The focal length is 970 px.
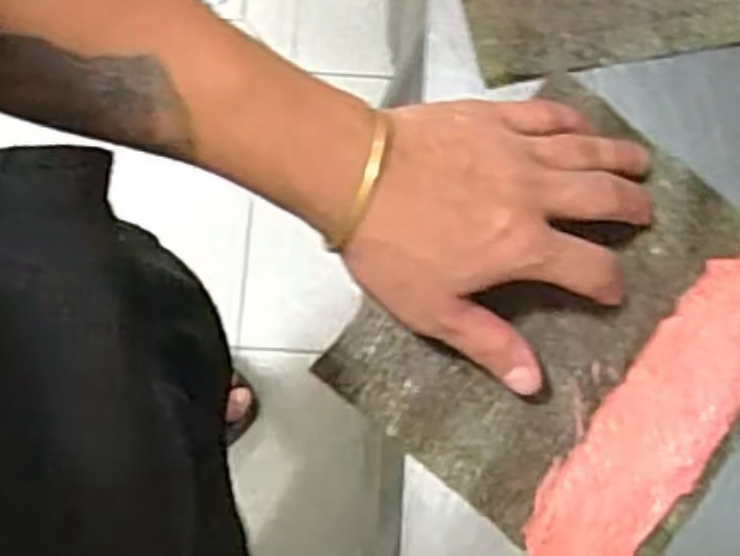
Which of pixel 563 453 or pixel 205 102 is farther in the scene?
pixel 563 453

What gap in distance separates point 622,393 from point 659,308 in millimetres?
50

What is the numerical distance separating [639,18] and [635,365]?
187mm

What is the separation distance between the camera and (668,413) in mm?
478

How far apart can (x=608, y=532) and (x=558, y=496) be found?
2.8cm

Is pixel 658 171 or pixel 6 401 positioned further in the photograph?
pixel 658 171

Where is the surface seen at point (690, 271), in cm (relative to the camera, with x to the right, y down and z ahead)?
(16.6, -0.4, 50.5)

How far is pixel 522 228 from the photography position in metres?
0.43

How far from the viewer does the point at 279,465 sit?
50.47 inches

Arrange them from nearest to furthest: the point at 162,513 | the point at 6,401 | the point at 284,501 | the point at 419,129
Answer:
the point at 6,401
the point at 162,513
the point at 419,129
the point at 284,501

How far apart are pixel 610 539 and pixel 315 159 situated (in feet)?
0.75

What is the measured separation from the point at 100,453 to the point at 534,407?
0.27 meters

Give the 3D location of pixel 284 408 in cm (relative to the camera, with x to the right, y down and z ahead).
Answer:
(-11.0, 16.7, 127.4)

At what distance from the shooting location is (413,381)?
0.49 m

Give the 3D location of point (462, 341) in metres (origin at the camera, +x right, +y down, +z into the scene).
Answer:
(0.042, 0.029, 0.449)

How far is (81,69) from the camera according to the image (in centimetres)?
36.5

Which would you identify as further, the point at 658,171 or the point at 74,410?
the point at 658,171

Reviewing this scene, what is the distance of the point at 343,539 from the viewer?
50.36 inches

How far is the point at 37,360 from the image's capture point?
0.26 meters

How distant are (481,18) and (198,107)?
19.6 cm

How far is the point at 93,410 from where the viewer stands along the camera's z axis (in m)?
0.27

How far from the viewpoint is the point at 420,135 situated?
1.409 feet

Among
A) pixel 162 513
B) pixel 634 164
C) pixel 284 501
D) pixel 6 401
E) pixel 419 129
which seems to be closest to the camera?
pixel 6 401
